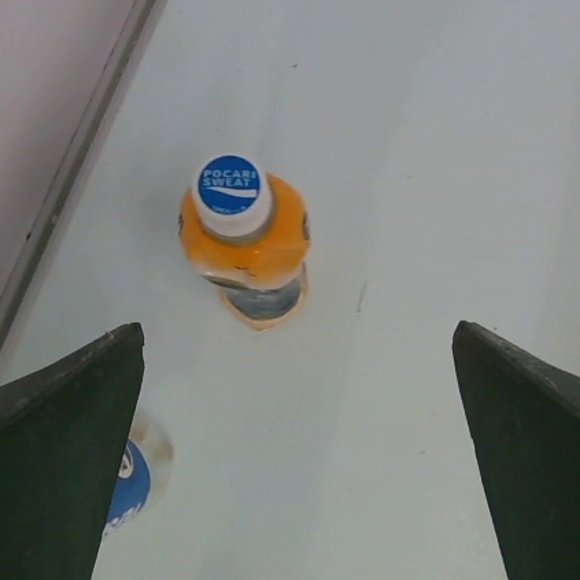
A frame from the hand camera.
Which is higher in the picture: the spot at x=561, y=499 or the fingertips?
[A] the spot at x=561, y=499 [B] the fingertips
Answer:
B
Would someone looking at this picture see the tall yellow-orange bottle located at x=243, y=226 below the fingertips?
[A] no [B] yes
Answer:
A
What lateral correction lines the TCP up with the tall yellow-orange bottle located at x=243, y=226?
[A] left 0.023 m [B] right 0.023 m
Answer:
A
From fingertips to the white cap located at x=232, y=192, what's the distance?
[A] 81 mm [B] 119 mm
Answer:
A
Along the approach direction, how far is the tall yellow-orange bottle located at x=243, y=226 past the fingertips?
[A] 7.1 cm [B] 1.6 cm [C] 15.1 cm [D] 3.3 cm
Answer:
A
